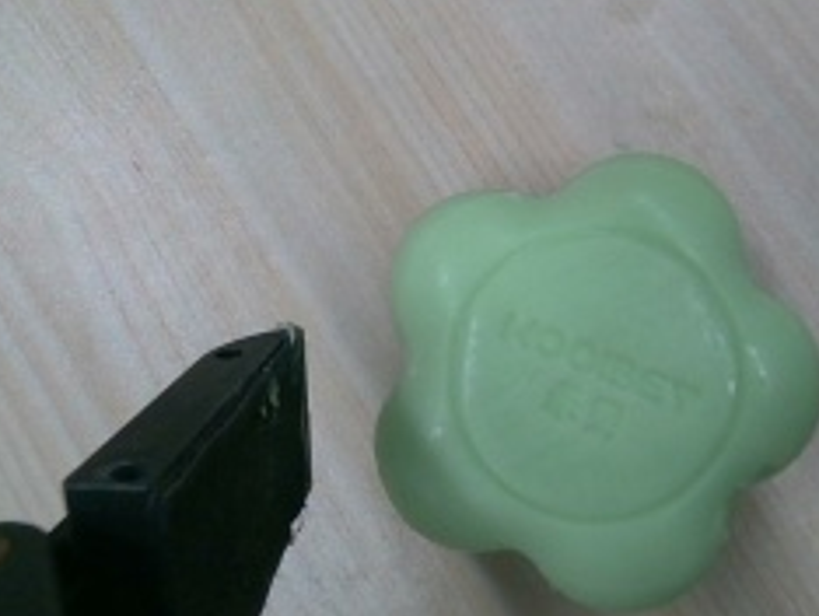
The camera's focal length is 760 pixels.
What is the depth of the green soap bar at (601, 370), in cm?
10.3
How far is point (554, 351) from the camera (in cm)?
9.9
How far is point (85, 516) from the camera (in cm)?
6.2
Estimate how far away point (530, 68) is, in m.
0.137
